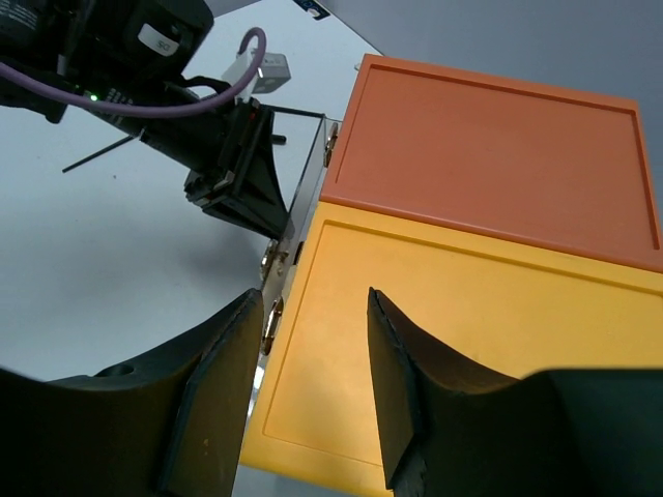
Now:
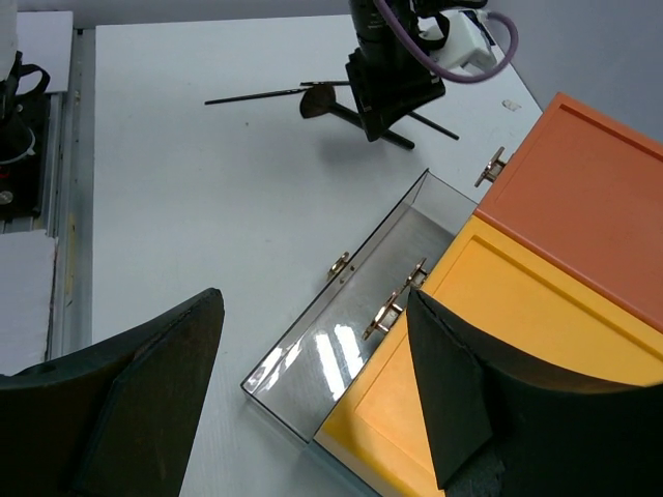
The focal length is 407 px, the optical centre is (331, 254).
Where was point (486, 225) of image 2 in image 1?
[333, 205]
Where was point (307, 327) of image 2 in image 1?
hidden
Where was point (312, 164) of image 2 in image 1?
hidden
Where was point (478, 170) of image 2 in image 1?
hidden
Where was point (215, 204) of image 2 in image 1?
[110, 268]
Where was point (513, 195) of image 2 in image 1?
[352, 167]
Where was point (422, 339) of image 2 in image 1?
on the gripper
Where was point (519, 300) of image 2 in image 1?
[383, 264]
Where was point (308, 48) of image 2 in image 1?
hidden
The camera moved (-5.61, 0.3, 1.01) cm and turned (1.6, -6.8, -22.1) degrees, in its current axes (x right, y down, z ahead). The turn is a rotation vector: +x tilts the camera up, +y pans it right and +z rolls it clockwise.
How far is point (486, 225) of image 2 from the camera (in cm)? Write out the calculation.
Same point in image 1: (333, 205)
Lens distortion: small
Without the rotation = (333, 205) rotated by (-1.6, 6.8, 22.1) degrees = (397, 229)
Disparity in x = 397 - 486 = -89 px
Pixels from centre = 397 - 331 = 66 px
Depth = (focal length * move right - pixels from centre * move ahead) / disparity = (407 * (-5.61) - 66 * 1.01) / (-89) = (-2283.27 - 66.66) / (-89) = -2349.93 / (-89) = 26.4 cm
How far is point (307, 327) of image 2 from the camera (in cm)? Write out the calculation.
Same point in image 1: hidden, so can't triangulate
Depth by eye: about 45.8 cm
